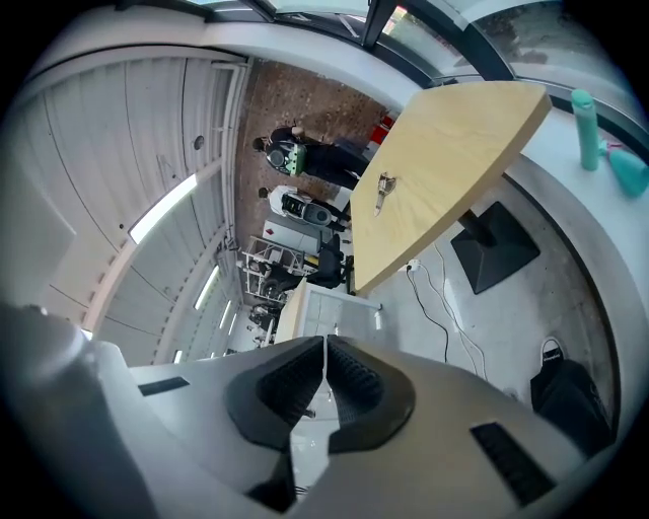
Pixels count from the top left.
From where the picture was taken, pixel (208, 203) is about 2.83 m away.
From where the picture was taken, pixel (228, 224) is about 3.49 m away.
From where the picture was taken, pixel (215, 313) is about 4.81 m away.
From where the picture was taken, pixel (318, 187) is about 2.98 m away.
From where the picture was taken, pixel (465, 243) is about 0.75 m away.
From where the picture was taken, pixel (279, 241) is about 3.45 m away.
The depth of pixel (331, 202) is 3.23 m.
